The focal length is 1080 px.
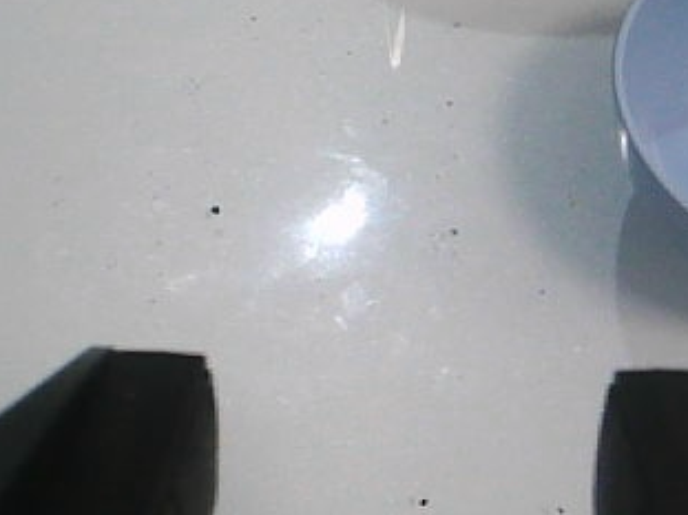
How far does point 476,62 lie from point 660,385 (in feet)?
0.94

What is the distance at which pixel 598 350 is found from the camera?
1.064ft

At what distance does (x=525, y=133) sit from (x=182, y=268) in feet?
0.40

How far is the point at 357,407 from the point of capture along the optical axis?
0.32 metres

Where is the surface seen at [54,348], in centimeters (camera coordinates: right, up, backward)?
(-8.6, -2.7, -33.4)

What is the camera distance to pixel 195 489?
4.17 inches

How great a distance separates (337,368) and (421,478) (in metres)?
0.04

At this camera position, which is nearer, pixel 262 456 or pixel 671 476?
pixel 671 476

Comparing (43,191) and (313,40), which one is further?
(313,40)

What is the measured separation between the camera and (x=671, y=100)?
0.35 metres

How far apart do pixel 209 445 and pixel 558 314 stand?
0.758 ft

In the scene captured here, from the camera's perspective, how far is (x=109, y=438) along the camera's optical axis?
0.334 feet

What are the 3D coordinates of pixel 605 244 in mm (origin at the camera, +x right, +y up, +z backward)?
(83, 4, -342)

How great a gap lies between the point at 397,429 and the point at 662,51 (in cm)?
14.7

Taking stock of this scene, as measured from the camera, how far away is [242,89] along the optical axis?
38.0 cm

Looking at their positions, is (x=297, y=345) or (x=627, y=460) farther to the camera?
(x=297, y=345)

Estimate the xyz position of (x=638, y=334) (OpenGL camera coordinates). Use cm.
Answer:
(8.9, -2.4, -32.6)

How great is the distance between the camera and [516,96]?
0.37 metres

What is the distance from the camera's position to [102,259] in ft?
1.14

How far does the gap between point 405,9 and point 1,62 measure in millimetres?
145

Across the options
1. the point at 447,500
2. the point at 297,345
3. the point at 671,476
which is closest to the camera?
the point at 671,476

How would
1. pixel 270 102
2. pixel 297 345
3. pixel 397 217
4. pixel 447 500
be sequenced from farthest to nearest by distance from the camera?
1. pixel 270 102
2. pixel 397 217
3. pixel 297 345
4. pixel 447 500

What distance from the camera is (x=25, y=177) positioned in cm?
36.5
